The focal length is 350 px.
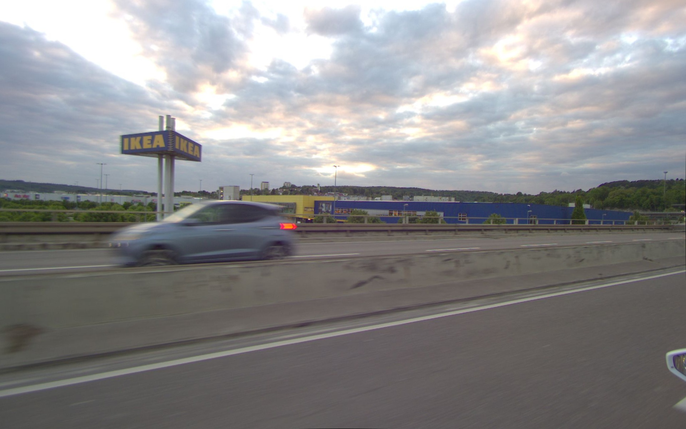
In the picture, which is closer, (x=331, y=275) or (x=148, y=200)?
(x=331, y=275)

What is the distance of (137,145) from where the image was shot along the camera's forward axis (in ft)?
192

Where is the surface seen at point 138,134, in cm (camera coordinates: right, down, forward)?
(-3449, -1326, 5852)

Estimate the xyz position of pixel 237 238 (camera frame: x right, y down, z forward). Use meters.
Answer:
(-2.29, 0.45, 7.44)

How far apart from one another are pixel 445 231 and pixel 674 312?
14688mm

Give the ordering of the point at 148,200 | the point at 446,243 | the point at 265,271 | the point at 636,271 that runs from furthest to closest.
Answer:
1. the point at 148,200
2. the point at 446,243
3. the point at 636,271
4. the point at 265,271

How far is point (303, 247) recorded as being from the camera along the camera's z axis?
27.2 feet

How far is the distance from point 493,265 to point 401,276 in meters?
2.73

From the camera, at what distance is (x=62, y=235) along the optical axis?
449 inches

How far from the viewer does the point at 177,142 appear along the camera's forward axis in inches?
2208

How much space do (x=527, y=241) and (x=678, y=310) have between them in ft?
45.3

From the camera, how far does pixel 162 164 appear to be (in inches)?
2321

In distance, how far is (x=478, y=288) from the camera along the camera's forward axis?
22.8ft

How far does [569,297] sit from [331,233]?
5.16m

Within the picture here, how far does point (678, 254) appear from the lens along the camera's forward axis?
13.8 meters

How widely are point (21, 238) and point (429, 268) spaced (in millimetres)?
12350

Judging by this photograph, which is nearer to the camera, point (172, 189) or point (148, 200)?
point (148, 200)

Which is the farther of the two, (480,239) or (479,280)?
(480,239)

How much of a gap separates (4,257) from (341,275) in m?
9.07

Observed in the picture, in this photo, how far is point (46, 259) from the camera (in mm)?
8558

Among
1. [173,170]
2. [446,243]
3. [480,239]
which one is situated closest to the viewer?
[446,243]

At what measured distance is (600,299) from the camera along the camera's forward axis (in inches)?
264

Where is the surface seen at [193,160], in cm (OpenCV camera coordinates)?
(-2892, -1034, 6664)
